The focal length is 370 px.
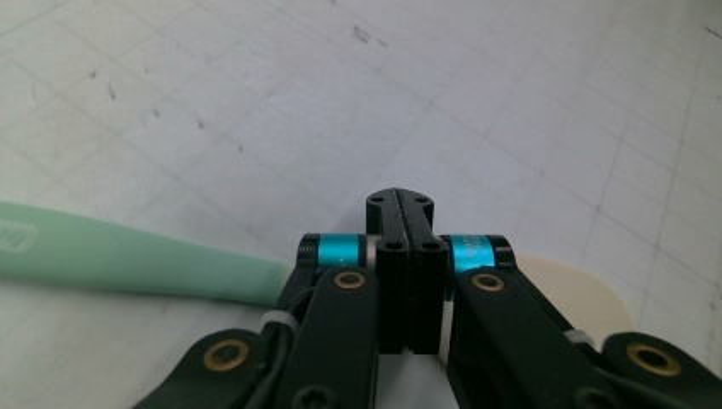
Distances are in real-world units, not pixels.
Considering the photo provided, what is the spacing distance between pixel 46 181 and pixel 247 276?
67 millimetres

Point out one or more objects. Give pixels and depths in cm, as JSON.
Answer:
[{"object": "pale green strip", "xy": [126, 256], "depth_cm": 9.5}]

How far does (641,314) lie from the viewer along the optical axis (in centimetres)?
11.9

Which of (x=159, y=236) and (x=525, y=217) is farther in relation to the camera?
(x=525, y=217)

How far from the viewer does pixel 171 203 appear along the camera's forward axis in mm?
107

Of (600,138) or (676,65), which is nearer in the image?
(600,138)

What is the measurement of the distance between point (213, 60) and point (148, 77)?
0.073ft

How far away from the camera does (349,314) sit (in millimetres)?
61

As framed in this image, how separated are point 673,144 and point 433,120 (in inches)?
4.27

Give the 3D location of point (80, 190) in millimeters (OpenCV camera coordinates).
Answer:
(-79, -4, 104)

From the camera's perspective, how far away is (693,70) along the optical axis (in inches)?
7.17

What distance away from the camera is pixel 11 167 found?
0.337 ft

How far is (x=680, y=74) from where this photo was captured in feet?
0.59

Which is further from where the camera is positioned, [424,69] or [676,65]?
[676,65]

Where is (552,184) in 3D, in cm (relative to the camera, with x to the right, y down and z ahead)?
(7.0, -0.7, 13.5)

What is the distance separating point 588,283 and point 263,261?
0.321 ft

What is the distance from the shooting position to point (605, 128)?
0.15m

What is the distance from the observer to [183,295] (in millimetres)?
97
